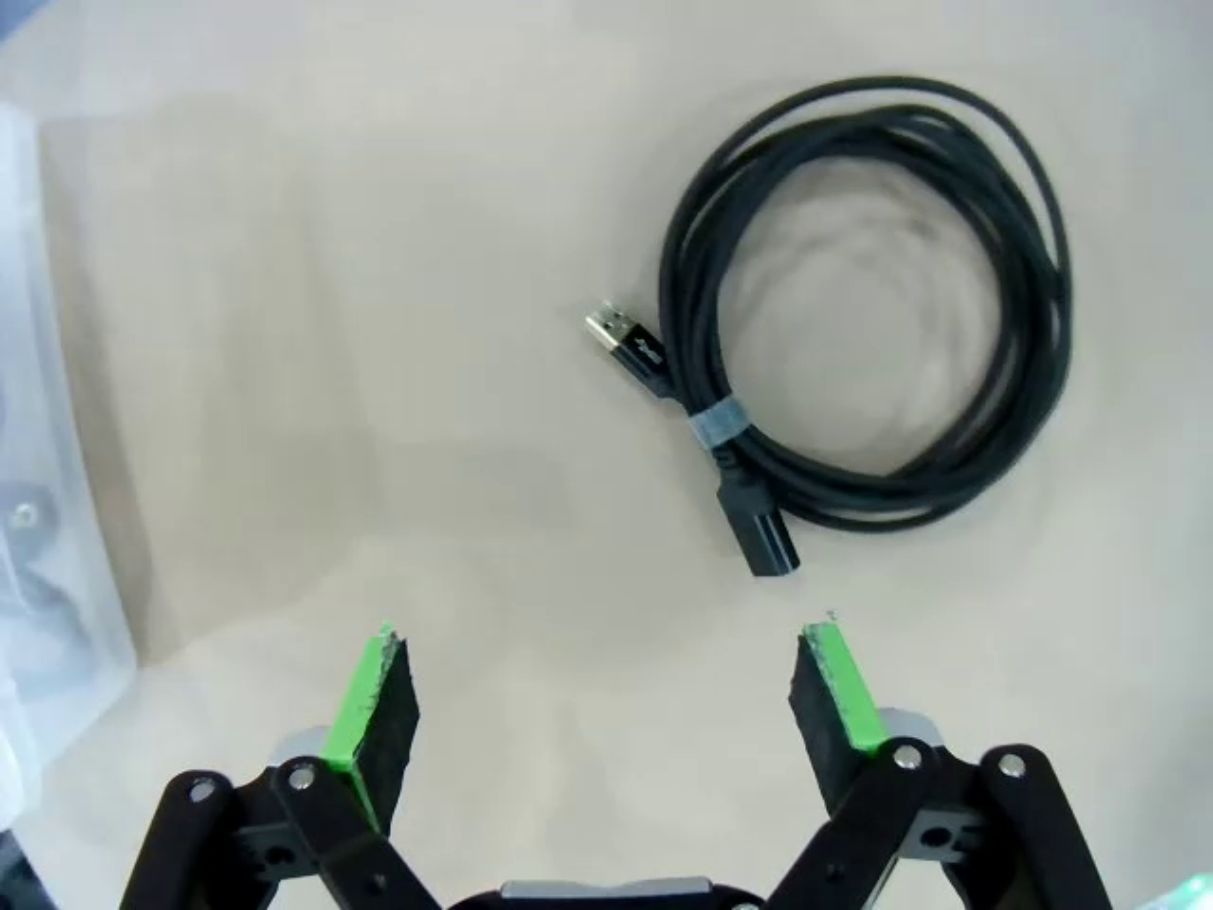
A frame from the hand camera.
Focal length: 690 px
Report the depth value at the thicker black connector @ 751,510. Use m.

Around 0.203 m.

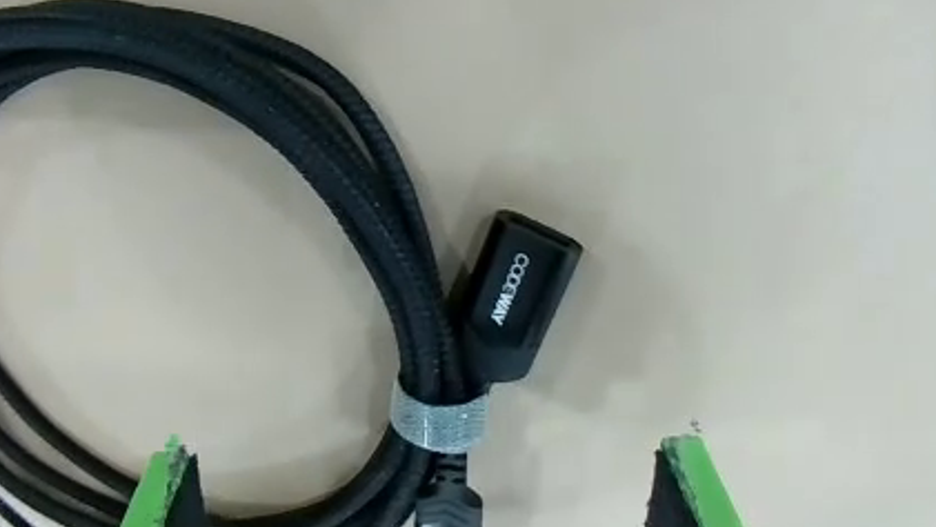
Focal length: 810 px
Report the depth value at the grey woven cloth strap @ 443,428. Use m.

Around 0.153 m.

